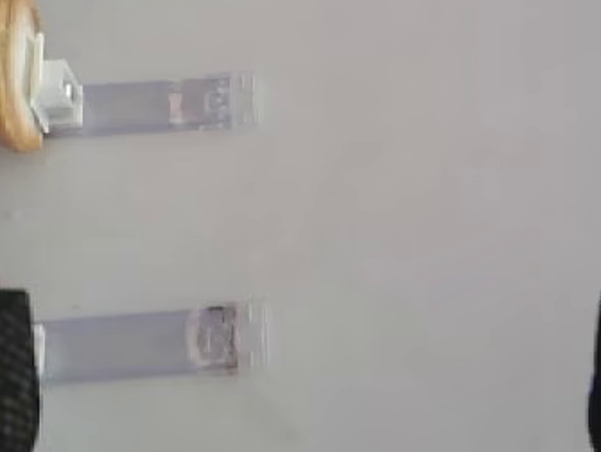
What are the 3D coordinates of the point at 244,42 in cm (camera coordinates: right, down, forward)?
(-3.5, -11.7, 55.1)

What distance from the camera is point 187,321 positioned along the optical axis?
18.99 inches

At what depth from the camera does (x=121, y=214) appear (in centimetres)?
50.8

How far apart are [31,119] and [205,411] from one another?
185mm

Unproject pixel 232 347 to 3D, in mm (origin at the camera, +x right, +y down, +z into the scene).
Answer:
(-37, 65, 477)

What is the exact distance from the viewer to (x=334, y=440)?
1.501 feet

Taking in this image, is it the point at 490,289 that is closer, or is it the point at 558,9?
the point at 490,289

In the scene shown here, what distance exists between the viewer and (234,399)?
46.7 centimetres

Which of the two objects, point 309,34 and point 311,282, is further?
point 309,34

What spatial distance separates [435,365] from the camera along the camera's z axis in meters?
0.47

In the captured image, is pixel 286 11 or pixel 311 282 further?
pixel 286 11

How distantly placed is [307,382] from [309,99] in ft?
0.57

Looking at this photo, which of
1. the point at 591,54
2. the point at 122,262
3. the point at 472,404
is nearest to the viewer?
the point at 472,404

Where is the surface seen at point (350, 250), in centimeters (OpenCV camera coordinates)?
(2.8, 1.4, 49.6)

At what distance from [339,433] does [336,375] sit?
29 millimetres

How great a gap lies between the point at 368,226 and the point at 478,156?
0.263ft

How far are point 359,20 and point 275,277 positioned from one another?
0.18 metres

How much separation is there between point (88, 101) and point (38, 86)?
0.166ft

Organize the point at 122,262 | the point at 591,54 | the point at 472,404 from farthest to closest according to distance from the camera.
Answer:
the point at 591,54 → the point at 122,262 → the point at 472,404

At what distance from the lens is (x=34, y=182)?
0.52 meters

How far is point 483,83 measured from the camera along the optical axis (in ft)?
1.76

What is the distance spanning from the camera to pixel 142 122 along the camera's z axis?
530 millimetres

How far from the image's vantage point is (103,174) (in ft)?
1.70
